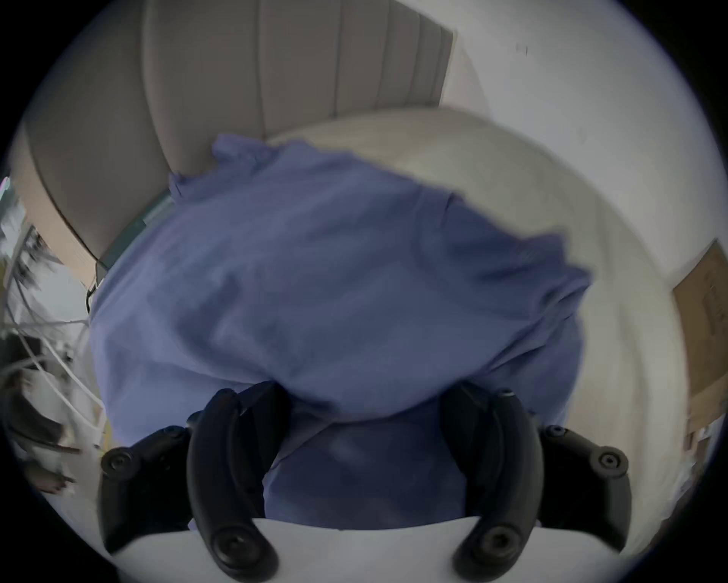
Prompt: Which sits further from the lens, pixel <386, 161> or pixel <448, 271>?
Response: Pixel <386, 161>

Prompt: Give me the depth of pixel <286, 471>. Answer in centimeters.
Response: 9.1 cm

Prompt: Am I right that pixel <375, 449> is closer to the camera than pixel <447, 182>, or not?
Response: Yes

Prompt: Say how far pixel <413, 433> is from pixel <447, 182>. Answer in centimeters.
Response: 23.2 cm

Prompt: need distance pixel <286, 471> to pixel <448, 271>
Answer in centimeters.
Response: 17.8 cm

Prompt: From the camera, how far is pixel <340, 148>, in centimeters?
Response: 22.9 cm

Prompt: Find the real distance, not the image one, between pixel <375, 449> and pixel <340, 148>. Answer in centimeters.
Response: 30.1 cm

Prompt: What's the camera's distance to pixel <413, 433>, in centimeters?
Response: 11.4 cm

